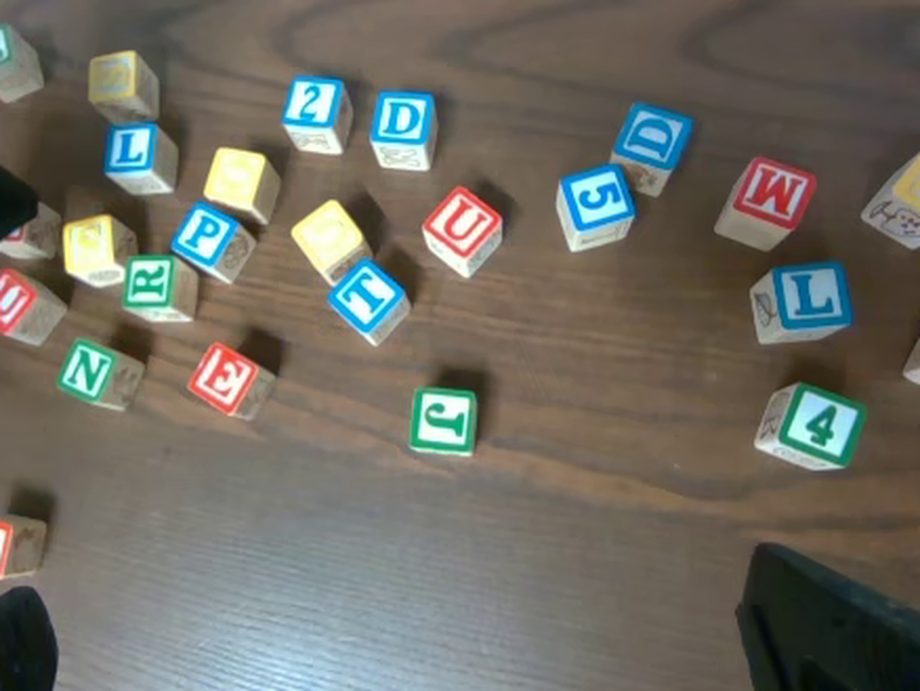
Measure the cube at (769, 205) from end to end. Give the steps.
Actual size ≈ 3.3 cm
Edges: (734, 189), (800, 220)
Apparent size = sqrt((800 - 734)^2 + (220 - 189)^2) = 73 px
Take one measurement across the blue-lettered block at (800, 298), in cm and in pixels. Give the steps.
Actual size ≈ 3.5 cm
Edges: (796, 265), (806, 340)
Apparent size = sqrt((806 - 796)^2 + (340 - 265)^2) = 76 px
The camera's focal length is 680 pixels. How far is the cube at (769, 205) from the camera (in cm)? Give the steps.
Distance = focal length * actual size / apparent size = 680 * 3.3 / 73 = 30.7 cm
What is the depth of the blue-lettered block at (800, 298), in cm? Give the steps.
Distance = focal length * actual size / apparent size = 680 * 3.5 / 76 = 31.3 cm
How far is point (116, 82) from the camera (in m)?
0.402
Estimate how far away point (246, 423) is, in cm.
38.1
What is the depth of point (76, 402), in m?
0.403
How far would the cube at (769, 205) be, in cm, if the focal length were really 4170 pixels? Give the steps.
Distance = focal length * actual size / apparent size = 4170 * 3.3 / 73 = 188.5 cm
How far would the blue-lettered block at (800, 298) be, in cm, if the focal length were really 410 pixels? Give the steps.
Distance = focal length * actual size / apparent size = 410 * 3.5 / 76 = 18.9 cm
